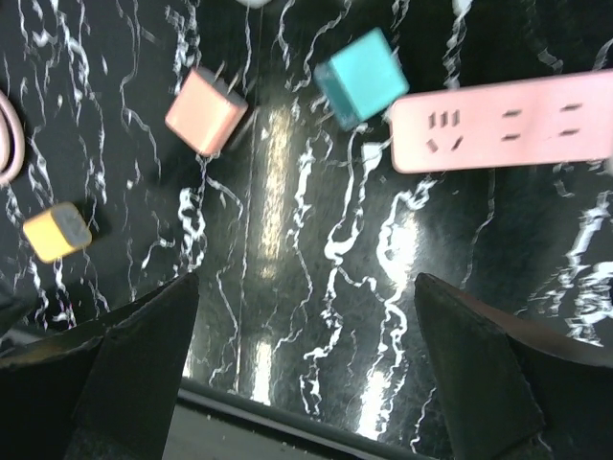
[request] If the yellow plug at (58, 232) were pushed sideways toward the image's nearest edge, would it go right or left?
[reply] left
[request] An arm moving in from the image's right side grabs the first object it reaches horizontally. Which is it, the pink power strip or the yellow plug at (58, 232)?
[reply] the pink power strip
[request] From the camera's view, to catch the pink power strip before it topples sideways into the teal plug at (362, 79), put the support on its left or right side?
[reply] left
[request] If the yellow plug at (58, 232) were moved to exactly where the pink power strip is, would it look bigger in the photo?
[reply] yes
